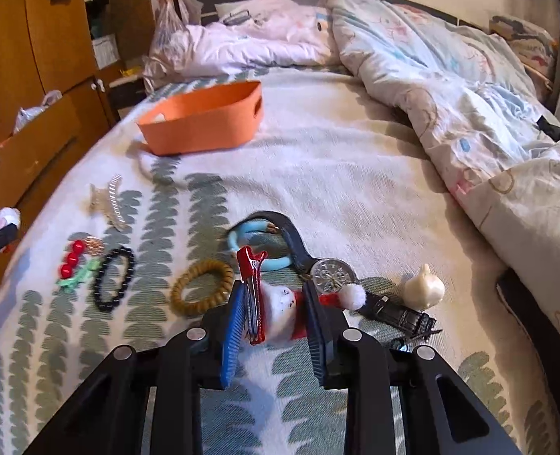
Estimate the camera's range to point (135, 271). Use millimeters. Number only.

218

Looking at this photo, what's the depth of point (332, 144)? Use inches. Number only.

13.2

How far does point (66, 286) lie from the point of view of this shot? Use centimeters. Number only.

19.7

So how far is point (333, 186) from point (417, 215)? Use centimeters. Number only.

10.1

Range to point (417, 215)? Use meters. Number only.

0.241

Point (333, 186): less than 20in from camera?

Yes

